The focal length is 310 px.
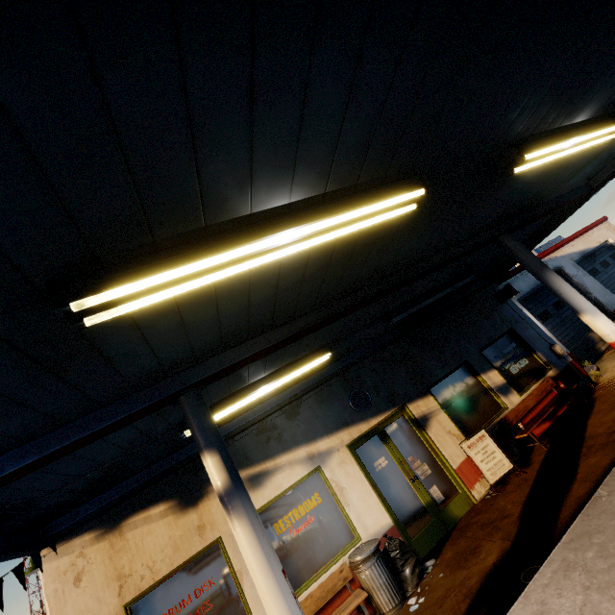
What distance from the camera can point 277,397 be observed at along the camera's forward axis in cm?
722

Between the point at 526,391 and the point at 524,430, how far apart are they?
1.48 metres

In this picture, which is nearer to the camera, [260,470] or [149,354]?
[149,354]

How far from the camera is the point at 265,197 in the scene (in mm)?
2133

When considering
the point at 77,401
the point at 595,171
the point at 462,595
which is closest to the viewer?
the point at 77,401

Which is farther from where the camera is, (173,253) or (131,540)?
(131,540)

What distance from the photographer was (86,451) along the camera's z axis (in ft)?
12.6

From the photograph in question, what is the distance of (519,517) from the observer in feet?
17.9

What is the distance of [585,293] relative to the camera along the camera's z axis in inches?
505

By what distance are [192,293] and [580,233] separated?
19.0 meters

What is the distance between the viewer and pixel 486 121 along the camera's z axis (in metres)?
2.91

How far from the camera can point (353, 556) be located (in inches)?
222

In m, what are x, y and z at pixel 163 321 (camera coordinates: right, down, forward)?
(-1.22, 0.12, 2.61)

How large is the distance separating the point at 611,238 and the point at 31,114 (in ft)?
70.3

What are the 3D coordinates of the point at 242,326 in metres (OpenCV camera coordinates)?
(-0.73, 0.21, 3.48)

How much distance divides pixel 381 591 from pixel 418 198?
6385 mm

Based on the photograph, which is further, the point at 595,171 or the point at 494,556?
the point at 595,171

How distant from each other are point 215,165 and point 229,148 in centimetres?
12

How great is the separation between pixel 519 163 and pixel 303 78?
3.54 meters

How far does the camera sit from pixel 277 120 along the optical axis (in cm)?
173

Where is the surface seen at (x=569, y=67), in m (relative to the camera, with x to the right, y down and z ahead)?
(2.52, -2.31, 2.96)

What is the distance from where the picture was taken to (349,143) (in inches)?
85.2

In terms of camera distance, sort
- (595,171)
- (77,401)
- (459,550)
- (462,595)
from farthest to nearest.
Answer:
(595,171) > (459,550) > (462,595) > (77,401)
